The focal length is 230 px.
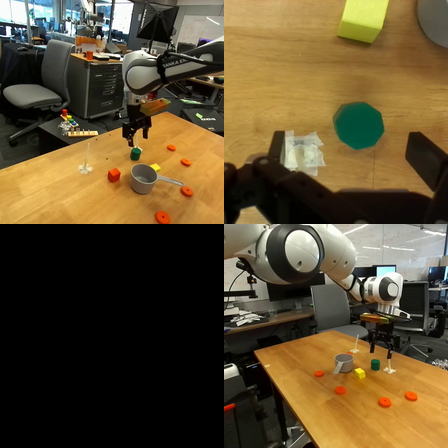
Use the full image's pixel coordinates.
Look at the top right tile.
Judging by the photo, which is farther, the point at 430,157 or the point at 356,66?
the point at 356,66

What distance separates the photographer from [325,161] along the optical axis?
0.226 m

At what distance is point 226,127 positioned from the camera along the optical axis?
21.4 centimetres

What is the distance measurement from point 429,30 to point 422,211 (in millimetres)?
169

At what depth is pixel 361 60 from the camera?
22.3 centimetres

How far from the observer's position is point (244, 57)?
8.32 inches

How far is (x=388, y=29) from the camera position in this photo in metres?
0.224

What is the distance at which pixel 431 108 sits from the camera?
0.233 metres

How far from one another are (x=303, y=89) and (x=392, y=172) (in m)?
0.119

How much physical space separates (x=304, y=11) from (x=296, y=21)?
1.2 cm

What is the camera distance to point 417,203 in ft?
0.310

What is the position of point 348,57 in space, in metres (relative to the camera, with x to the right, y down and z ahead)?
(0.011, -0.052, 0.222)

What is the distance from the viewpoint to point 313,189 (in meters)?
0.087

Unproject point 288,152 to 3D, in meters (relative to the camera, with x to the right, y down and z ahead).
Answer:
(-0.047, 0.040, 0.220)

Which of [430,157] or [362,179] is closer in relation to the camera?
[430,157]

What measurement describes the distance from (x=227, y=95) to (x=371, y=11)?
0.495 ft

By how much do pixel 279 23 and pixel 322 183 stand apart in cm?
16.1

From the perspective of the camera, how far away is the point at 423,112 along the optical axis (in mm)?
233

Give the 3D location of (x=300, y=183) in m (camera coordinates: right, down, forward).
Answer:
(-0.014, 0.029, 0.090)

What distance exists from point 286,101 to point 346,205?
156mm

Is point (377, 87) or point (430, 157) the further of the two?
point (377, 87)
